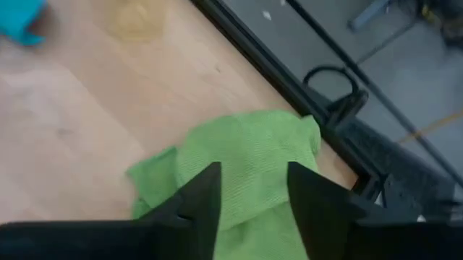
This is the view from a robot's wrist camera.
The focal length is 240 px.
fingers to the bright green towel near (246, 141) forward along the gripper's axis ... 8.5cm.
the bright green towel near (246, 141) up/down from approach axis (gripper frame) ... Down by 2.1cm.
